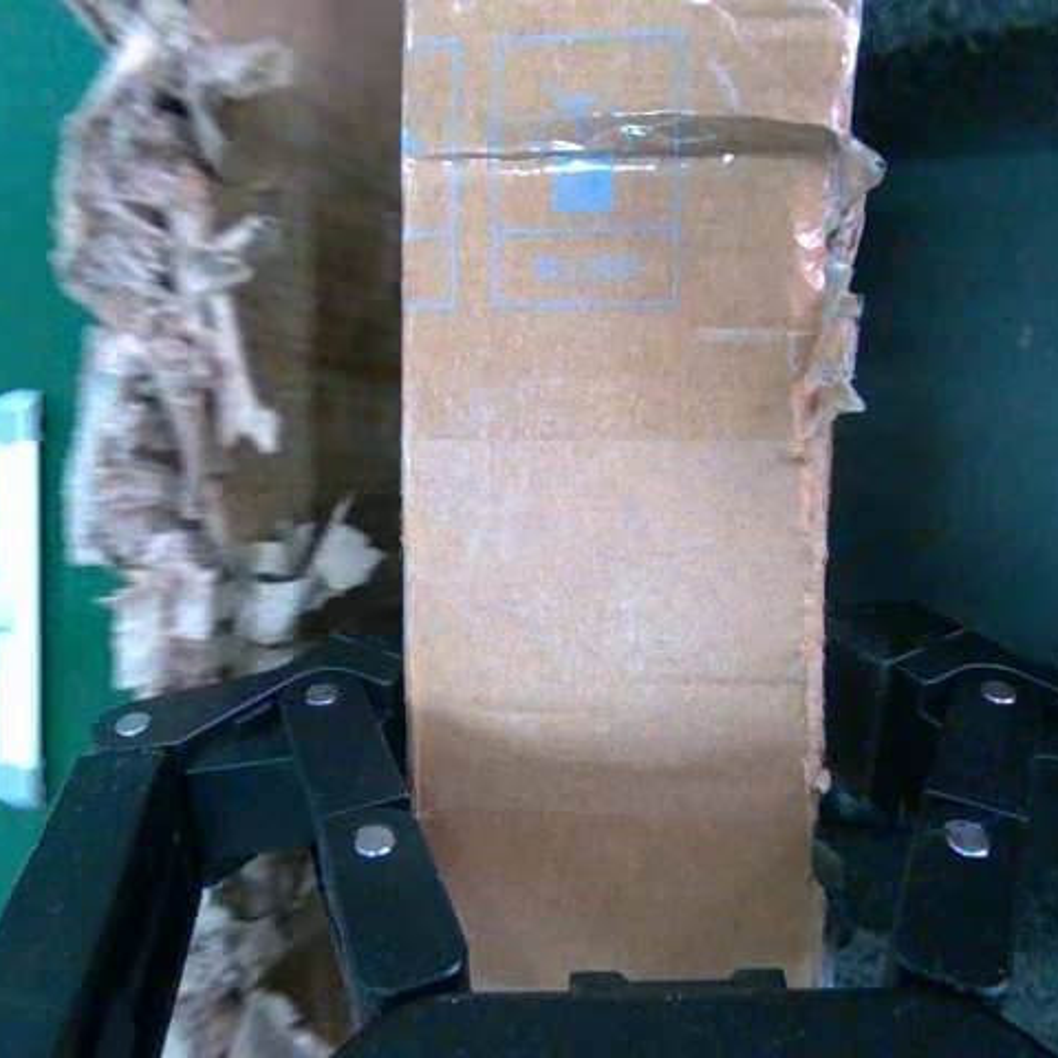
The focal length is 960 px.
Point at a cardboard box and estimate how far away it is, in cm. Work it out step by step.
Position in the image: (638, 175)
Opposite edges: (404, 493), (825, 493)
Apparent span = 825 - 404 = 421 px
Physical span: about 5.3 cm
Distance = focal length * physical span / apparent span = 960 * 5.3 / 421 = 12.1 cm
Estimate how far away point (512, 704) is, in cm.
12.5
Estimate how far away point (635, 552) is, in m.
0.122
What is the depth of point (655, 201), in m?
0.118
